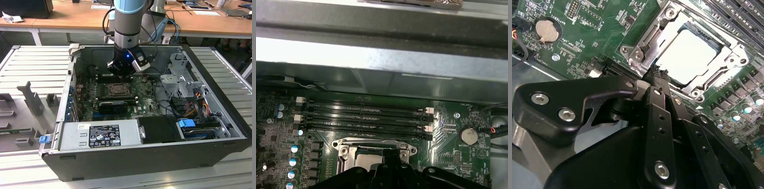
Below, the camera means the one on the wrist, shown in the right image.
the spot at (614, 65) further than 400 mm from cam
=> No
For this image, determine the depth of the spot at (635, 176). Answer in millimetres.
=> It's 65 mm away.
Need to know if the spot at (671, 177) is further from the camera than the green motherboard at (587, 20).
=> No
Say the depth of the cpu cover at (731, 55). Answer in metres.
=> I'd estimate 0.160 m.
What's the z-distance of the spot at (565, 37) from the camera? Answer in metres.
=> Estimated at 0.170 m.
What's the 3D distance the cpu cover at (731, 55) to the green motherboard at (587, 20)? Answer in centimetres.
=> 12.8 cm or so.
